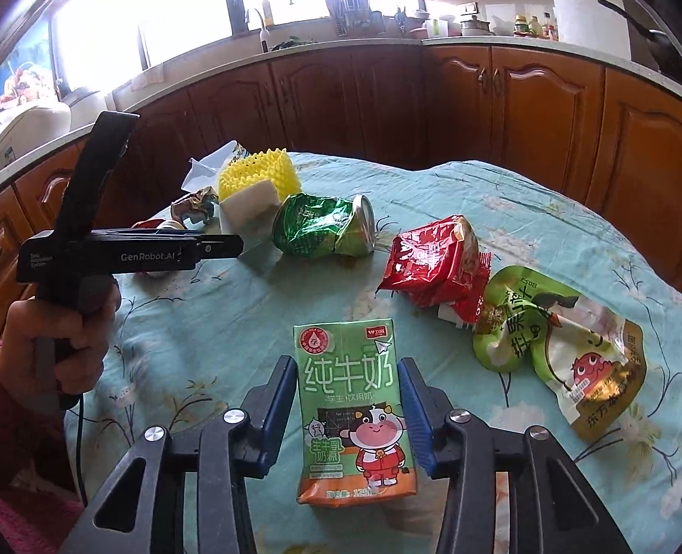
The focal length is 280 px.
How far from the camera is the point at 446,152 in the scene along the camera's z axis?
1170mm

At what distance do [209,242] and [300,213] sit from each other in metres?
0.090

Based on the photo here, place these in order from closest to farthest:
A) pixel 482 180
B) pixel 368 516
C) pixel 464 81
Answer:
pixel 368 516
pixel 482 180
pixel 464 81

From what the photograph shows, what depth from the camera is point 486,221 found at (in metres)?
0.256

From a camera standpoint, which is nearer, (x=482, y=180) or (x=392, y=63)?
(x=482, y=180)

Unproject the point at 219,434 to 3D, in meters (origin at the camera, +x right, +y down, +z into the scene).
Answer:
(-0.034, 0.044, 0.063)

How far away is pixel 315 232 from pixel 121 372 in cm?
21.0

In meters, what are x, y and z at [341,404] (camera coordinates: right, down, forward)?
(0.000, 0.046, 0.095)

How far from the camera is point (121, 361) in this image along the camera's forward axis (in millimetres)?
183

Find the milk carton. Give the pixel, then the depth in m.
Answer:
[354,410], 0.094 m

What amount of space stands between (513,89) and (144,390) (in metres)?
1.149

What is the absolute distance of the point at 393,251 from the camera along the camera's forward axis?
0.193 meters

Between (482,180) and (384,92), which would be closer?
(482,180)

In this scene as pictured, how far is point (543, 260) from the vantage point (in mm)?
203

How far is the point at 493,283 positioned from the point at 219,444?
0.586ft

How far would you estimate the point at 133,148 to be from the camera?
0.887 meters

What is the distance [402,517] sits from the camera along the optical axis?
9.2 centimetres

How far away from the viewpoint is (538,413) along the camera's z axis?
0.376ft
